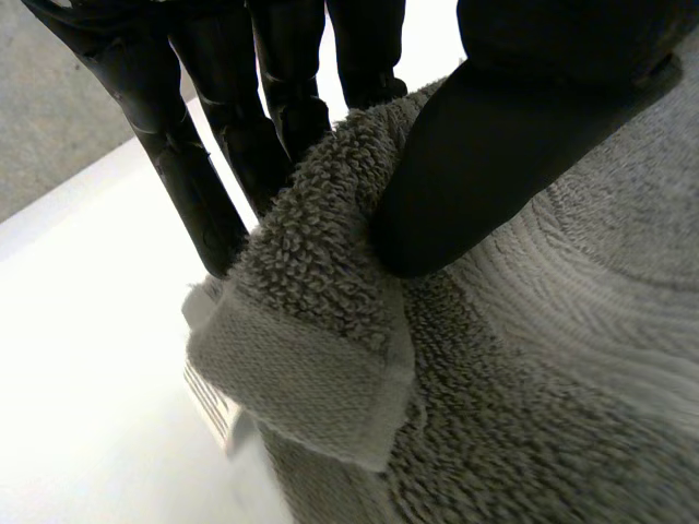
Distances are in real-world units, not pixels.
The spot at 70,64 and the spot at 19,112 are eighty-four millimetres apart.
The direct distance between the spot at 188,93 and the spot at 46,33 works out to one hundred sixty-five millimetres.
The segment joining the spot at 115,178 and the spot at 79,216 has a length of sixty-four millimetres.
The picture puts the spot at 19,112 at a depth of five hundred thirteen millimetres.
Between the spot at 46,33 and the spot at 188,93, the one closer to the camera is the spot at 46,33.
Looking through the camera, the spot at 70,64 is about five hundred twenty-one millimetres away.
The range from the camera to the spot at 115,178 is four hundred ninety-five millimetres.
